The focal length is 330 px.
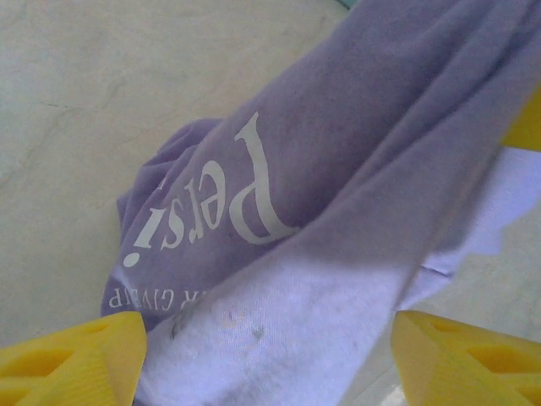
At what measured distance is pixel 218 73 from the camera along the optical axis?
36.4 centimetres

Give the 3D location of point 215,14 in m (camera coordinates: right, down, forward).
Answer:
(-0.062, -0.231, 0.403)

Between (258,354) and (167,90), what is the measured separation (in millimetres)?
304

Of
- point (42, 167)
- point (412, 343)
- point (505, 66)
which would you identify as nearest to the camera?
point (505, 66)

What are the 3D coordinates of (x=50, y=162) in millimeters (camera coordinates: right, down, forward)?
(-185, -36, 283)

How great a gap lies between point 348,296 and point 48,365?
0.073m

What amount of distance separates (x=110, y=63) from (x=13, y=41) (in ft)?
0.305

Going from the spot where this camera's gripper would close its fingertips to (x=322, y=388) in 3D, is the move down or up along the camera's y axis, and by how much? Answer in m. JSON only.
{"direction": "down", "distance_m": 0.025}

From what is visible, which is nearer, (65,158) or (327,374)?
(327,374)

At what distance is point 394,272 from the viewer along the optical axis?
83 mm

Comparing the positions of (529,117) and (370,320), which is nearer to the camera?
(529,117)

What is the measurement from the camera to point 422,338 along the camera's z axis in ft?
0.255

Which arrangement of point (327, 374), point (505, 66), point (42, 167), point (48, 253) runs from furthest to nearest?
point (42, 167), point (48, 253), point (327, 374), point (505, 66)

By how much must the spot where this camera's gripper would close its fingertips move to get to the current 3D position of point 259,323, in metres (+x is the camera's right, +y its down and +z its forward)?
(-0.003, 0.001, 0.008)

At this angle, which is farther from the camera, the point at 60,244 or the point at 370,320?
the point at 60,244

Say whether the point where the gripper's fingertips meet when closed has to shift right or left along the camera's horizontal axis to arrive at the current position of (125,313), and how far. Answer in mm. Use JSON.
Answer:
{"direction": "left", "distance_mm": 38}

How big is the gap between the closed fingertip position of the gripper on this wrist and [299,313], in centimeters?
1.0

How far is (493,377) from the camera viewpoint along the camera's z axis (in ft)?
0.194

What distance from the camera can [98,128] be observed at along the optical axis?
306mm

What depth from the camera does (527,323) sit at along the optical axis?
312 millimetres

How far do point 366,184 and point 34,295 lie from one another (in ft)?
0.851

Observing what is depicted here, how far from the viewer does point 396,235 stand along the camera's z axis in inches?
3.10

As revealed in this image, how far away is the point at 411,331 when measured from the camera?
83mm

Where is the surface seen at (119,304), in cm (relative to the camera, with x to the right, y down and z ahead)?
(-9.0, 6.2, 20.3)

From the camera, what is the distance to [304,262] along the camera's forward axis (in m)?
0.089

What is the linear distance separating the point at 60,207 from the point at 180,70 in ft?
0.610

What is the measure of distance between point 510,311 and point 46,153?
17.68 inches
